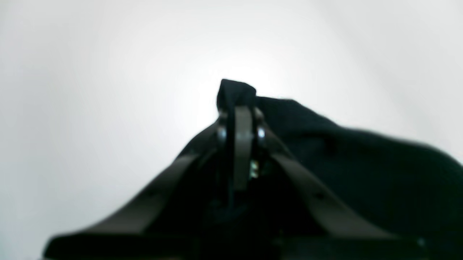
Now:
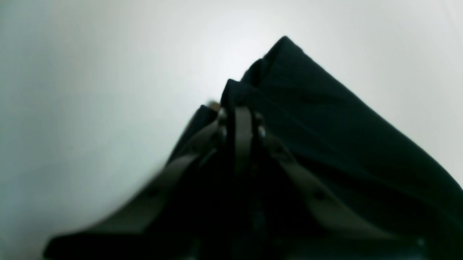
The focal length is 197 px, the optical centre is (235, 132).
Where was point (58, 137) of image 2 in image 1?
out of view
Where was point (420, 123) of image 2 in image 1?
out of view
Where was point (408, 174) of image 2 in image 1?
out of view
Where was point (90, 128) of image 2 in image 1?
out of view
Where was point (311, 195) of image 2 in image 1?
on the gripper
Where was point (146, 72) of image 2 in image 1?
out of view
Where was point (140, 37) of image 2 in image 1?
out of view
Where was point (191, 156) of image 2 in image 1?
on the gripper
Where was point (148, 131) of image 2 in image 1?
out of view
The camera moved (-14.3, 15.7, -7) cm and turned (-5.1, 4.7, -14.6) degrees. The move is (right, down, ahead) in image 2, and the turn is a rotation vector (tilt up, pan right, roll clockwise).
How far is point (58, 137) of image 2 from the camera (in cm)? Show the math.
Match in image 1: out of view, so can't triangulate
Estimated depth ≈ 12.2 cm
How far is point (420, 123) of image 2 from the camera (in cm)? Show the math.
Match in image 1: out of view, so can't triangulate
Estimated depth ≈ 20.1 cm
